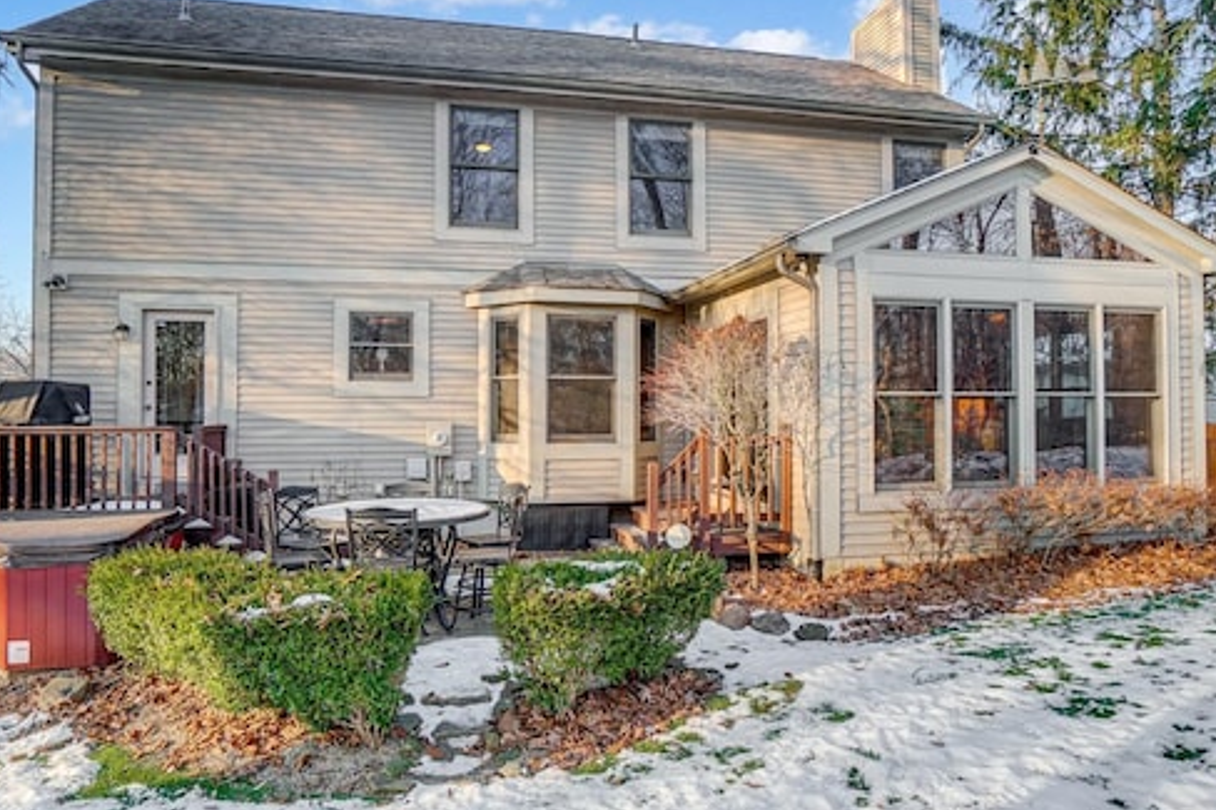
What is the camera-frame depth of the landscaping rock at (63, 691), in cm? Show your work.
Edge pixels: (35, 701), (91, 679)
True size across the view ~ 40.3 cm
Size in pixels = sqrt((91 - 35)**2 + (701 - 679)**2) = 60 px
Focal length ~ 800 px
Depth = focal length * true size / size in pixels = 800 * 40.3 / 60 = 537.3 cm
